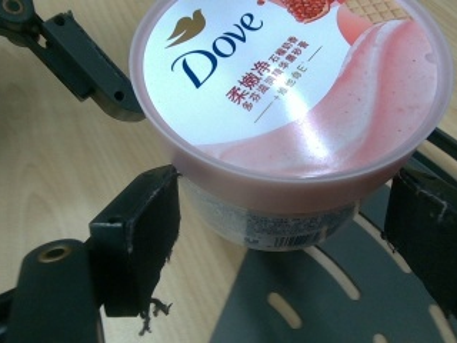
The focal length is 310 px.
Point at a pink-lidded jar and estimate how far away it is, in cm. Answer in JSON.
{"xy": [293, 90], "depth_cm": 7.4}
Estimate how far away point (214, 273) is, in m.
0.20
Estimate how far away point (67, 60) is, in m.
0.10
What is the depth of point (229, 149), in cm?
6.7
